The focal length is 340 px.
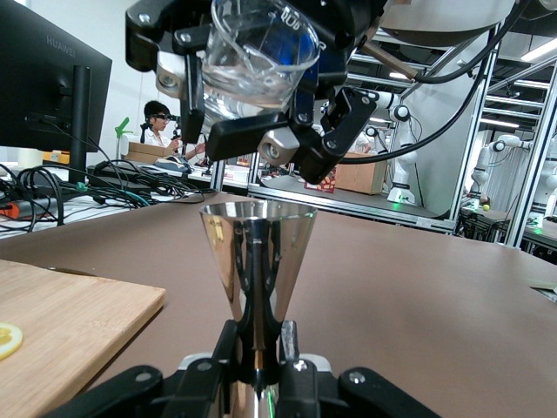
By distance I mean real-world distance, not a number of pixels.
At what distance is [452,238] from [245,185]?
110.2cm

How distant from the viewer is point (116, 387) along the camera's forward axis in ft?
0.339

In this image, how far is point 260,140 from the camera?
212mm

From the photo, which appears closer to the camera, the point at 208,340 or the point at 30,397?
the point at 30,397

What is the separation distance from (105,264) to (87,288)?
0.126 metres

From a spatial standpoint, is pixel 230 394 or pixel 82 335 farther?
pixel 82 335

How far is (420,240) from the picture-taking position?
3.600ft

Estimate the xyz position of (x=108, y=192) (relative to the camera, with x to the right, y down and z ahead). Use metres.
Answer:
(-0.453, -0.055, 0.876)

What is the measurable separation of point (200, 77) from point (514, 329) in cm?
53.3

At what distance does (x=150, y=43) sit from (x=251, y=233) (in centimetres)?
16.3

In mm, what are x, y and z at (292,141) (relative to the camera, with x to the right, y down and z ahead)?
(7, -45, 212)

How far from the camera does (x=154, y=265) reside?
0.489 m

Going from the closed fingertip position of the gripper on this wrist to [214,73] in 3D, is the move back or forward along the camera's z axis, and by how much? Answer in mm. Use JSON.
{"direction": "forward", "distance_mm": 31}

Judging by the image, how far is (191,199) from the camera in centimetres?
111.6

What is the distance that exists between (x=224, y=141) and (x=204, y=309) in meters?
0.244

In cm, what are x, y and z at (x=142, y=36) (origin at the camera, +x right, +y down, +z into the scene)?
(-8.5, -10.7, 20.3)

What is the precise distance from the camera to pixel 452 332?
1.428 feet

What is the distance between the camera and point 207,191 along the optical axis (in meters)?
1.351

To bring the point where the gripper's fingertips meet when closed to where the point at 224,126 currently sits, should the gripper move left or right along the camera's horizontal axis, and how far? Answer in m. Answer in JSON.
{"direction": "left", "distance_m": 0.023}

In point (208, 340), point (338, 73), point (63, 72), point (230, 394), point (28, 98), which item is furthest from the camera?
point (63, 72)

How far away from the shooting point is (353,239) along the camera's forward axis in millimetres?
925

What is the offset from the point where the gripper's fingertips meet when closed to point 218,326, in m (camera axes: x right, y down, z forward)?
(-0.055, 0.056, 0.187)

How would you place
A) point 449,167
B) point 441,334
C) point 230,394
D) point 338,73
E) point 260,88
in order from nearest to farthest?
1. point 230,394
2. point 260,88
3. point 338,73
4. point 441,334
5. point 449,167

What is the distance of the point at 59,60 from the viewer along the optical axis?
0.871 meters

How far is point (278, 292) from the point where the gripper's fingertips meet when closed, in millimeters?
58

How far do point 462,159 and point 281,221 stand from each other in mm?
2100

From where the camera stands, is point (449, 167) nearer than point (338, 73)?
No
